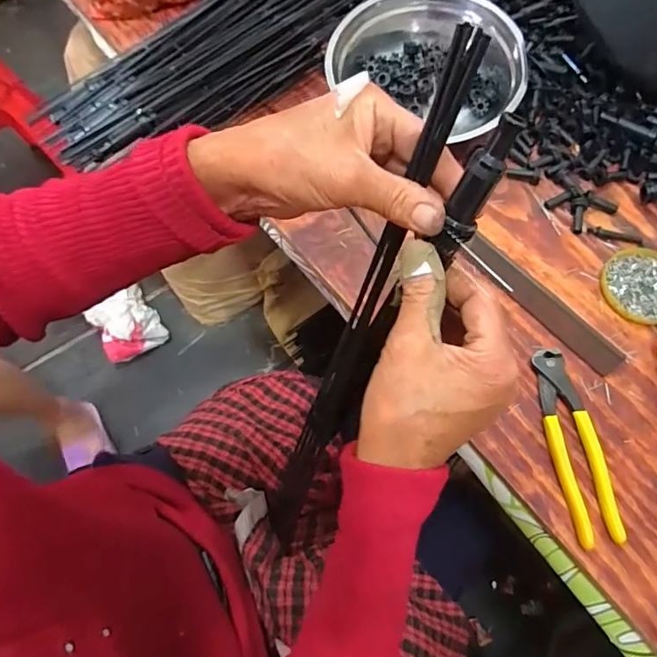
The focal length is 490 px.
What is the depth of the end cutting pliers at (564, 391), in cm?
42.1
